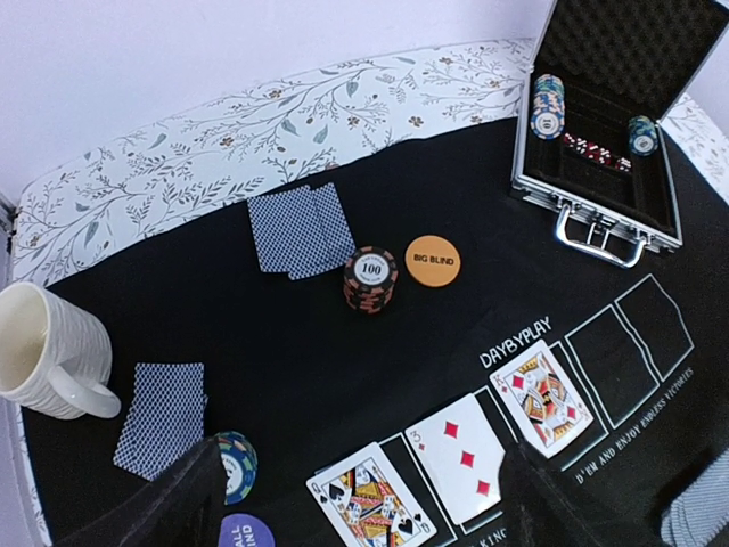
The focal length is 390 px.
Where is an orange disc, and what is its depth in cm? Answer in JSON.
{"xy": [431, 255], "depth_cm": 33.1}
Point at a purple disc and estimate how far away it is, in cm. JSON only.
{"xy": [242, 530], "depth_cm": 22.8}
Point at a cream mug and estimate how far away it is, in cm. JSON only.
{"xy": [54, 344], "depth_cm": 21.2}
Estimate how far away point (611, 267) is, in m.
0.333
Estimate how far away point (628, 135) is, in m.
0.404
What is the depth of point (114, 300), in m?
0.307
